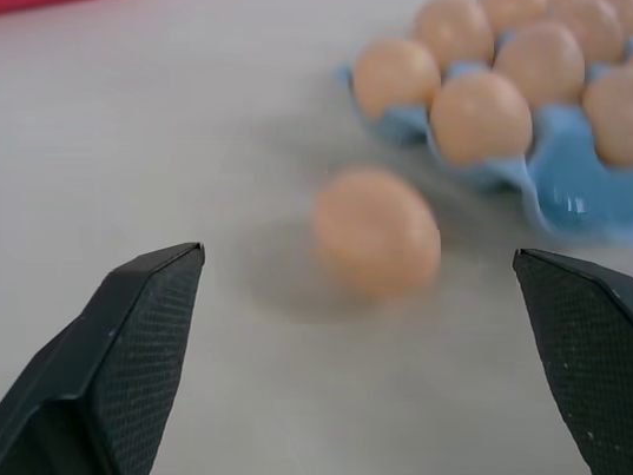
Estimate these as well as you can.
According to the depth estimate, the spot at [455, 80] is 184 millimeters from the camera.
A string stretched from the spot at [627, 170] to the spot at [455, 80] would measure 76 millimeters.
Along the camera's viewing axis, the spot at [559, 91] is 197 millimeters out.
